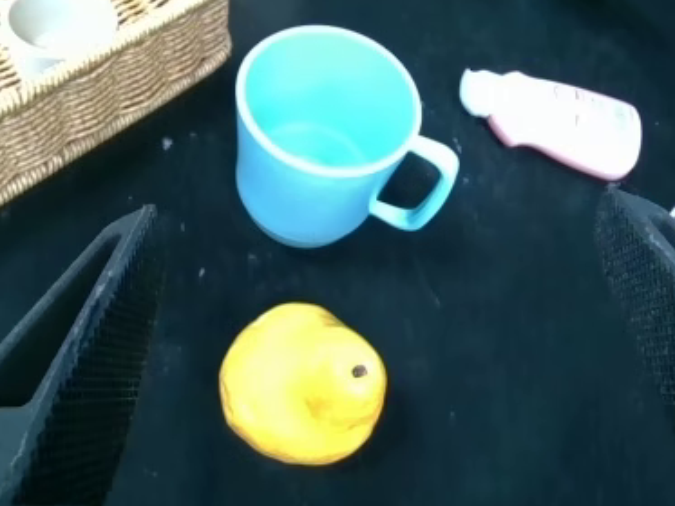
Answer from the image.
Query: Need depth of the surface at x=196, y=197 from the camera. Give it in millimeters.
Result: 320
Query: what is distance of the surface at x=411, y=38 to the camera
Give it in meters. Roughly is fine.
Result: 0.40
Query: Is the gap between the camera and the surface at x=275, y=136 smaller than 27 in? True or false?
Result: true
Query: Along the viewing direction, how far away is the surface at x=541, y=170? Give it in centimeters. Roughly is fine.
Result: 38
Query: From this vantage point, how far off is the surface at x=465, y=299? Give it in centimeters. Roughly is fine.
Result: 33
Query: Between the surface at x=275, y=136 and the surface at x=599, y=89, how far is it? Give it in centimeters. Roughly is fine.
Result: 25
